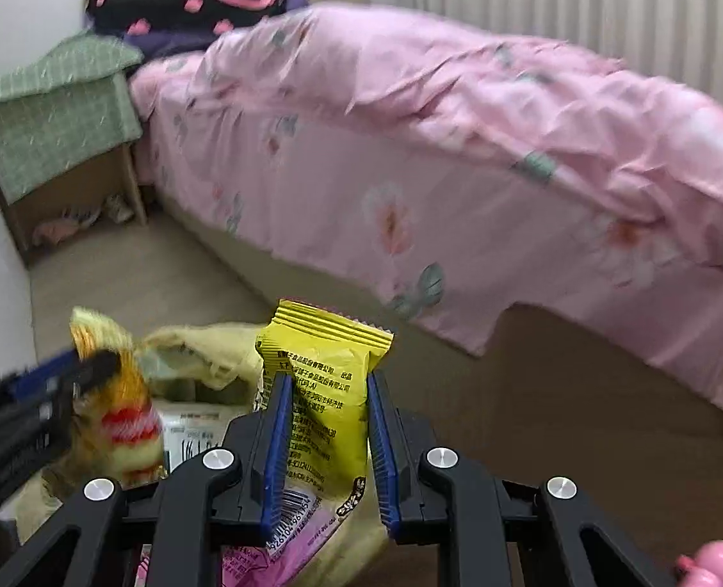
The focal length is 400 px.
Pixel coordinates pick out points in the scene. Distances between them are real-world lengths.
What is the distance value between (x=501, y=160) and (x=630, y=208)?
146 mm

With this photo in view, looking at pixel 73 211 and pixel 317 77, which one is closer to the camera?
pixel 317 77

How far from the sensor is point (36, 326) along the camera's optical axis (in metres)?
0.97

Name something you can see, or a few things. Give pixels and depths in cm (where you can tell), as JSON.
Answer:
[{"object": "pink floral duvet", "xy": [456, 111], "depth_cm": 42.8}, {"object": "pink toy", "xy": [707, 572]}, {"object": "green cloth", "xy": [52, 111], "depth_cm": 95.0}]

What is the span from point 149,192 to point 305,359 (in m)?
1.70

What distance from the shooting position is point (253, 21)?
1.48 m

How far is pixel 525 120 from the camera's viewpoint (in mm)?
374

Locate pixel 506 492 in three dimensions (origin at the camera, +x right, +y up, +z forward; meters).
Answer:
(0.033, -0.044, 0.075)

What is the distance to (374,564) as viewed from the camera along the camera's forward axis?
6.44 inches

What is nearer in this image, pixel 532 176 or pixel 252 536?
pixel 252 536

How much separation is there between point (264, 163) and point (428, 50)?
401 mm

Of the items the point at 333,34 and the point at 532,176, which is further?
the point at 333,34

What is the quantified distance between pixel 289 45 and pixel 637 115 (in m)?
0.52

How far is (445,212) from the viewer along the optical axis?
46.7 cm

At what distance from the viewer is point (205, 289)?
112.2 cm

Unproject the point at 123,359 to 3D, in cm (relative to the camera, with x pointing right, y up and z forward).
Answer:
(-13.4, -3.8, 19.3)

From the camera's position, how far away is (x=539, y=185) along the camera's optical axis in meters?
0.36

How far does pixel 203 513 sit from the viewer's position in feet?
0.19
